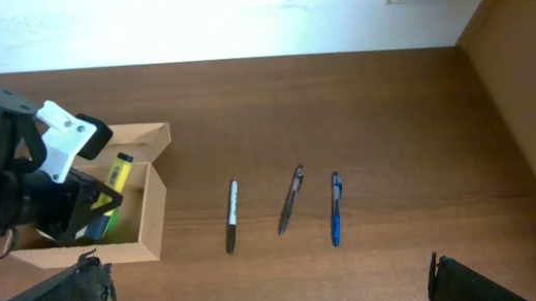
Input: Operator check: the yellow highlighter left or right of TCP?
Output: left
Input: How far is the box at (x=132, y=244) from the end of the gripper fingers? (Unit: meters) Digits only.
Output: 0.438
Input: distance from camera to the yellow highlighter? (Unit: meters) Digits only.
Output: 0.459
